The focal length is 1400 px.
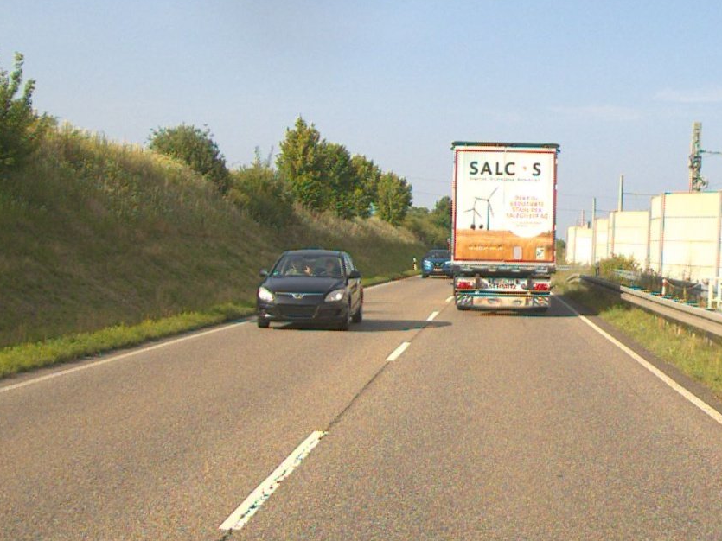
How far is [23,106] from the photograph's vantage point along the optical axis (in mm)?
35741

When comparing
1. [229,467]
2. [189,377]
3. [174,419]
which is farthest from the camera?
[189,377]

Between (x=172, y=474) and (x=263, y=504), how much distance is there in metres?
1.32

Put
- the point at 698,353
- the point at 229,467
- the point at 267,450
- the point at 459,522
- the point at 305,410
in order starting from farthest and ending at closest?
1. the point at 698,353
2. the point at 305,410
3. the point at 267,450
4. the point at 229,467
5. the point at 459,522

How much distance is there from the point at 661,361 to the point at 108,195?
1046 inches

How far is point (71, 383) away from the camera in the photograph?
51.3ft

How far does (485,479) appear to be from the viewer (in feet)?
31.0

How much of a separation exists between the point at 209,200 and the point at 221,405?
47602 millimetres

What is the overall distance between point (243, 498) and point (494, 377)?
8.72 m

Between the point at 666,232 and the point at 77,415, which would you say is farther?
the point at 666,232

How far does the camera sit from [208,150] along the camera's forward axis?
66.9 meters

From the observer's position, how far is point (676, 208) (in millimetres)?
60743

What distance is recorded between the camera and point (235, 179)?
2912 inches

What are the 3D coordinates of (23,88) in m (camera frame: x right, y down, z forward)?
(-8.24, -4.28, 35.48)

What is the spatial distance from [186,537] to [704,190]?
2114 inches

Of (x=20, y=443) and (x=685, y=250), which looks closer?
(x=20, y=443)

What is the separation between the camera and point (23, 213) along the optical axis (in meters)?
33.6

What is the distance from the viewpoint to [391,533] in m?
7.49

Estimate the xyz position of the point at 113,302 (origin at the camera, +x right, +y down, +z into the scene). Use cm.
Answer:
(-541, 69, 3170)

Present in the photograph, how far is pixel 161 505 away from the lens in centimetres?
830

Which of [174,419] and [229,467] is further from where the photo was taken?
[174,419]

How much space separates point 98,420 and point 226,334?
39.5 feet

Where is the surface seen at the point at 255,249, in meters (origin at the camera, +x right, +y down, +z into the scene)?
(-4.36, -0.85, 59.11)
